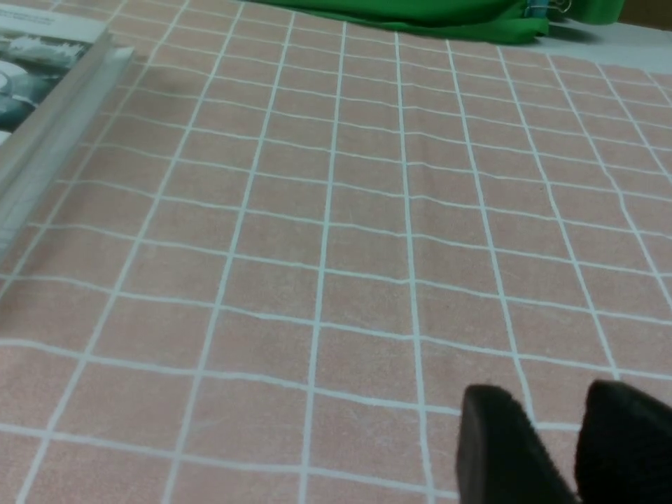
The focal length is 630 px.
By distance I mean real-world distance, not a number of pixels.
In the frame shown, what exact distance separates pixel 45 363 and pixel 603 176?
1.347ft

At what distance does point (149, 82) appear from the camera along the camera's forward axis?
500 millimetres

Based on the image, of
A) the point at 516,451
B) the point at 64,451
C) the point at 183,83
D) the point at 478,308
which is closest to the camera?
the point at 516,451

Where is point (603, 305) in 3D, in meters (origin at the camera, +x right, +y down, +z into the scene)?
(0.155, 0.031, 0.374)

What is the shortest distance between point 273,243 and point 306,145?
0.120m

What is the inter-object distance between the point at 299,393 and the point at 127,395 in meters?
0.076

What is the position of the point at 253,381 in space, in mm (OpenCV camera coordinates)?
(-38, 60, 292)

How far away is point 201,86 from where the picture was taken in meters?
0.509

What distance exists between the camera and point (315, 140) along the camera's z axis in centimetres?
47.3

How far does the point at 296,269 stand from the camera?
14.09 inches

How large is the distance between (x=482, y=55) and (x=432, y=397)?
45.2 centimetres

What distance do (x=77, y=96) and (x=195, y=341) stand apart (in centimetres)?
23.0

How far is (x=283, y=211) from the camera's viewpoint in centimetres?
39.8

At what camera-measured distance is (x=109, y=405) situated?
0.269 metres

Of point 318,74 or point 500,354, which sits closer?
point 500,354

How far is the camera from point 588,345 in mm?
346

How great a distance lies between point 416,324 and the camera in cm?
33.7

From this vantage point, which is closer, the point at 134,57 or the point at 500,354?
the point at 500,354

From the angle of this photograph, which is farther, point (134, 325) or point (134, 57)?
point (134, 57)

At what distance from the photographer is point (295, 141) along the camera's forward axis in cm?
46.6

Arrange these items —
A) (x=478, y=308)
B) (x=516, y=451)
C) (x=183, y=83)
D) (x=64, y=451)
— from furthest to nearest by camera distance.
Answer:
1. (x=183, y=83)
2. (x=478, y=308)
3. (x=64, y=451)
4. (x=516, y=451)

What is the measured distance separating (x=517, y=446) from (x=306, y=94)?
0.470 metres

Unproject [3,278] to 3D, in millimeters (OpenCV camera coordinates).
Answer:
(-167, 14, 315)
